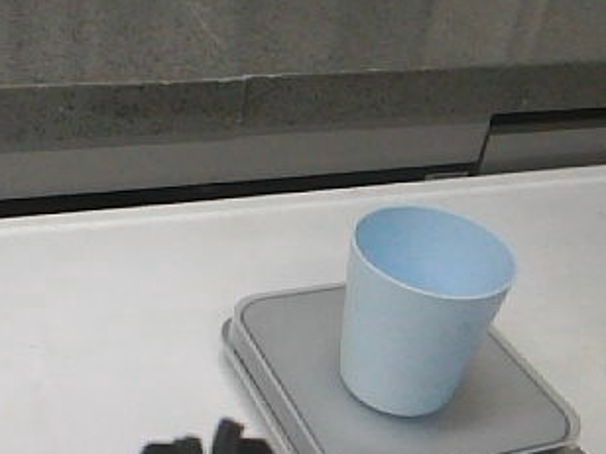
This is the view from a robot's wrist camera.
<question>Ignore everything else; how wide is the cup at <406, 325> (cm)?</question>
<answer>6.7 centimeters</answer>
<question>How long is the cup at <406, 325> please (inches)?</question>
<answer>3.9 inches</answer>
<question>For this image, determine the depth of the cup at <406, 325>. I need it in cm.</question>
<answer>42.6 centimeters</answer>
